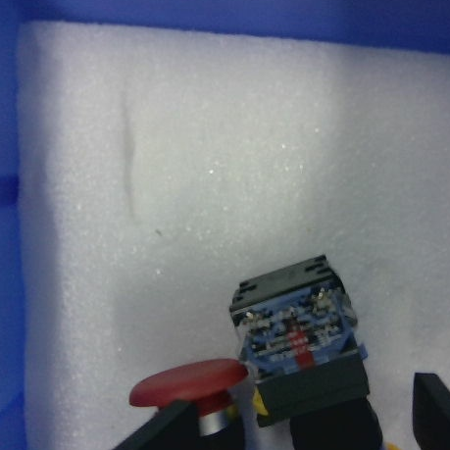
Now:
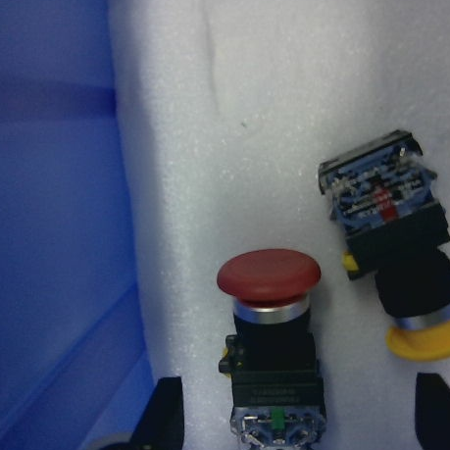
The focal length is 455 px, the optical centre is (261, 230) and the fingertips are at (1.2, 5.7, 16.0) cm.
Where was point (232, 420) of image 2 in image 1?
out of view
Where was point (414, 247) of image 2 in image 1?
[330, 398]
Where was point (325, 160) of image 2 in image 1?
[246, 279]
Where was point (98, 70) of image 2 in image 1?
out of view
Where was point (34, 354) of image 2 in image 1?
out of view
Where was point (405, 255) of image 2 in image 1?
[320, 406]
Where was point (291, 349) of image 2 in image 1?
out of view
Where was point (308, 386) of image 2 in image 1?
out of view
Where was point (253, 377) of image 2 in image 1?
out of view
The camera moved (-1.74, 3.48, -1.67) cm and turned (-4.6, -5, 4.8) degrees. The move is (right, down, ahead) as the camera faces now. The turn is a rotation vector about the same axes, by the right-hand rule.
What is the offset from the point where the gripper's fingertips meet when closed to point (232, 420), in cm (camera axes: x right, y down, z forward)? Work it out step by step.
Match in image 1: out of view, so can't triangulate
Estimated depth ≈ 19.4 cm
Right of the camera = (x − centre x) × depth / focal length = (232 − 261) × 19.4 / 455 = -1.2 cm
Down from the camera = (y − centre y) × depth / focal length = (420 − 230) × 19.4 / 455 = 8.1 cm
Offset = (right, down, depth) − fingertips = (-1.2, 8.1, 19.4) − (1.2, 5.7, 16.0) = (-2.4, 2.4, 3.4) cm
Between the fingers? no
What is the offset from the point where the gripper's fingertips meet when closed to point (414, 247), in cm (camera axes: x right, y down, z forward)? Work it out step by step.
Match in image 1: (330, 398)
Lens distortion: small
Corrected for the turn = (330, 398) rotated by (4.6, 5, -4.8) degrees = (381, 352)
Disparity in y = 352 − 247 = 105 px
Pixels from centre = 352 − 230 = 122 px
Depth = (focal length × move down − pixels from centre × move ahead) / disparity = (455 × 3.48 − 122 × (-1.67)) / 105 = (1583.4 − (-203.74)) / 105 = 1787.14 / 105 = 17.0 cm
Right of the camera = (x − centre x) × depth / focal length = (414 − 261) × 17.0 / 455 = 5.7 cm
Down from the camera = (y − centre y) × depth / focal length = (247 − 230) × 17.0 / 455 = 0.6 cm
Offset = (right, down, depth) − fingertips = (5.7, 0.6, 17.0) − (1.2, 5.7, 16.0) = (4.5, -5.1, 1.0) cm
Between the fingers? no
